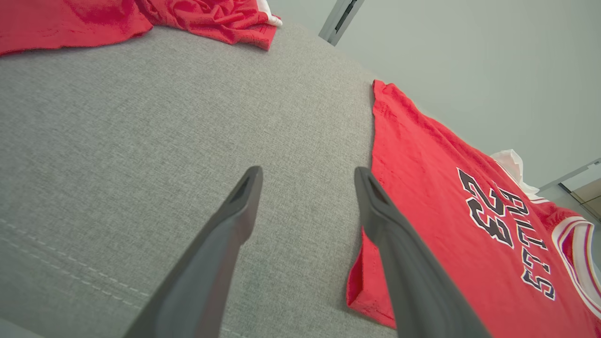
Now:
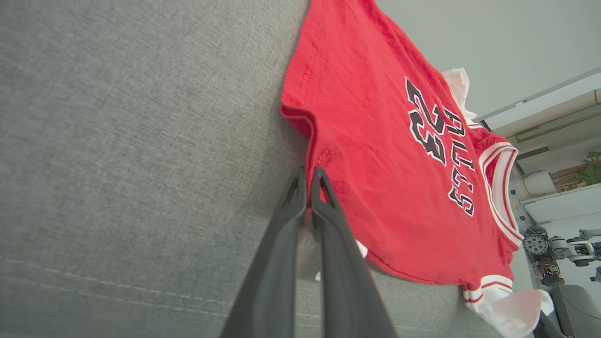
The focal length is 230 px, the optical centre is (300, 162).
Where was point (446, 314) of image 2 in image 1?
out of view
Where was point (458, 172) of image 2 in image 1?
[529, 253]
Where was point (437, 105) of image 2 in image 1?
[493, 188]
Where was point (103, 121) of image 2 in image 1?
[270, 232]
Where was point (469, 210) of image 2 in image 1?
[550, 293]
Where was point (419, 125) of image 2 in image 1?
[478, 211]
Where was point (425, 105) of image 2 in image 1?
[481, 191]
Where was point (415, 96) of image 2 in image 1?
[469, 183]
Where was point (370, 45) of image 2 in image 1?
[423, 150]
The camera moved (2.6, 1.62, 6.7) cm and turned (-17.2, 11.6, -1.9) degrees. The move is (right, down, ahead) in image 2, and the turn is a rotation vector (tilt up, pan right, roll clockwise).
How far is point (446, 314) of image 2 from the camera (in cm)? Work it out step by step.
Same point in image 1: out of view, so can't triangulate
Depth by eye: about 22.8 cm
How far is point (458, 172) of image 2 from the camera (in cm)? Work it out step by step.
Same point in image 1: (529, 253)
Lens distortion: too large to triangulate
Depth by eye: about 28.2 cm
